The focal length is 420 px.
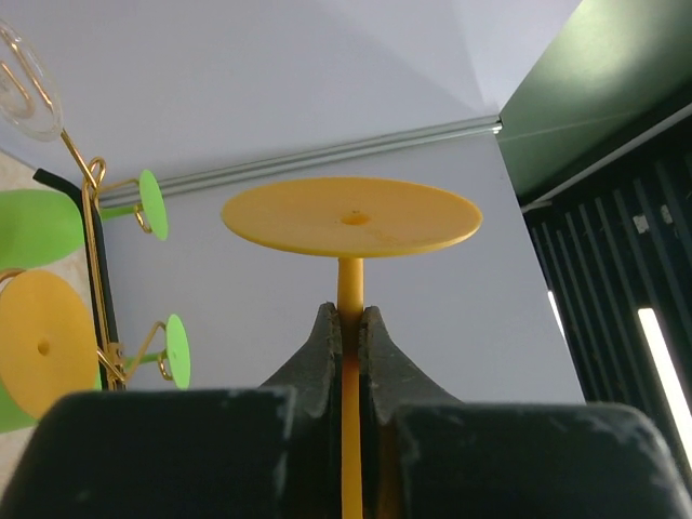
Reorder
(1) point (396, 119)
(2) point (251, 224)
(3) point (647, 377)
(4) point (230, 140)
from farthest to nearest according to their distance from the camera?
(3) point (647, 377), (1) point (396, 119), (4) point (230, 140), (2) point (251, 224)

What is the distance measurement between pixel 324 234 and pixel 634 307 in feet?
8.363

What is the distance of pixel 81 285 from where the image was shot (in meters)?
0.783

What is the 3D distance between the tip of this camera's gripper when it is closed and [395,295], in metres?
0.796

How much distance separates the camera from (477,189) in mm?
1000

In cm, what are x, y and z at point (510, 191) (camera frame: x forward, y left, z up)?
(100.5, -38.0, 16.3)

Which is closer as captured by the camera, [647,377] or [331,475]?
[331,475]

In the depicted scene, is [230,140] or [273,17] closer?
[273,17]

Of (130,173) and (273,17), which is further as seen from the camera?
(130,173)

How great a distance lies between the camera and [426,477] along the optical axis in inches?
1.19

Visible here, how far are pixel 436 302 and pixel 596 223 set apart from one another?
1.791 metres

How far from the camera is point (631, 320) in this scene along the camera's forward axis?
7.258 ft

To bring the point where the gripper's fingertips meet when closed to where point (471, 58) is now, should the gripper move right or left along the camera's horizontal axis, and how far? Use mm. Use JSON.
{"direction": "right", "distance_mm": 217}

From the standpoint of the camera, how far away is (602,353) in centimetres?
246.7

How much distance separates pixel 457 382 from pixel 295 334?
0.364 m

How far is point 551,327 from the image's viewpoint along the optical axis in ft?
3.111

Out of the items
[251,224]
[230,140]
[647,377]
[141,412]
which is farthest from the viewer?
[647,377]

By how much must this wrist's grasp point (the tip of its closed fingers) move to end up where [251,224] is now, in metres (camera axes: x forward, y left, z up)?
(-0.032, 0.029, 0.029)

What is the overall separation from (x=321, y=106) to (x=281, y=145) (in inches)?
6.02

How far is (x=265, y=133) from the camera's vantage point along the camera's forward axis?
0.845 meters

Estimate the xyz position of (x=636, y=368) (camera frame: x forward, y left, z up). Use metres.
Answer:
(2.257, -1.537, -0.583)

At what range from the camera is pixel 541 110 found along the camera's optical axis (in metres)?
1.436

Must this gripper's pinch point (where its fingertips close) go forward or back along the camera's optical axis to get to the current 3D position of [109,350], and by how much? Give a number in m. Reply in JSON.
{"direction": "forward", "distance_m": 0.140}

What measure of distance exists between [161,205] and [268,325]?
48.0 cm

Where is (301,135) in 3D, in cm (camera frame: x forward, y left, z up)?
(88.7, 10.6, 26.1)

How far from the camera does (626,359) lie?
231.8 cm

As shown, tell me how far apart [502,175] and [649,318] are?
163.2 cm
